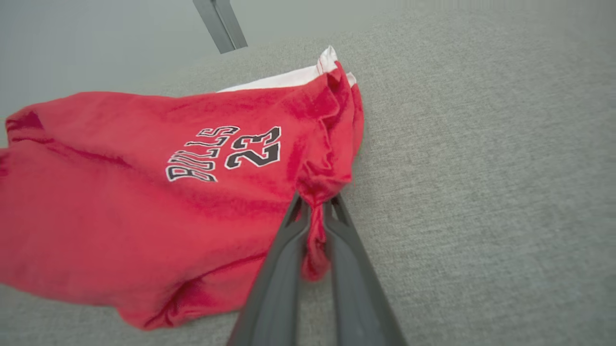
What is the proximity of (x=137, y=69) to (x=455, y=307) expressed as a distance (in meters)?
0.795

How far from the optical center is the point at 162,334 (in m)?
0.107

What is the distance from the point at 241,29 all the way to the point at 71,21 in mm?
389

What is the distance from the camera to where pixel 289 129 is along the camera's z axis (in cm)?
14.1

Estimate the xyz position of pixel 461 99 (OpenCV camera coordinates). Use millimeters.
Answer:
(96, -46, 149)

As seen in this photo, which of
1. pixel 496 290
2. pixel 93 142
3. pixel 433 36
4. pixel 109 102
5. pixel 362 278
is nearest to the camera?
pixel 362 278

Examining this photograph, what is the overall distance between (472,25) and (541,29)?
0.165 ft

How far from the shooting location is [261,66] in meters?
0.245

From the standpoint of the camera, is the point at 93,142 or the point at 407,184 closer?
the point at 407,184

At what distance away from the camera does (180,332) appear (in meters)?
0.105

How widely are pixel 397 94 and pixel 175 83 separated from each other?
247 millimetres

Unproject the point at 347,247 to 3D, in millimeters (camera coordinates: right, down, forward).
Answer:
(11, 22, 69)

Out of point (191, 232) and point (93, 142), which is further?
point (93, 142)

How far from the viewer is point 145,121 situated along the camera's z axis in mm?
165

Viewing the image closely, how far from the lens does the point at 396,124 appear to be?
148 millimetres

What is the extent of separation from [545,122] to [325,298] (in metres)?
0.148

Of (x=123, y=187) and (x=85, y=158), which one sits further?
(x=85, y=158)

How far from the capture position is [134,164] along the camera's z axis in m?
0.137

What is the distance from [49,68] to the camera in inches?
23.23

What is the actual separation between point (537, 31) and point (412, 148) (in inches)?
6.47

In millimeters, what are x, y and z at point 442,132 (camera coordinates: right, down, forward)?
(77, -23, 136)

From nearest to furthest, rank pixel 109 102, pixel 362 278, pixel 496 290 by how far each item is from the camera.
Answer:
1. pixel 362 278
2. pixel 496 290
3. pixel 109 102

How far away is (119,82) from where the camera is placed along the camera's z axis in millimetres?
632
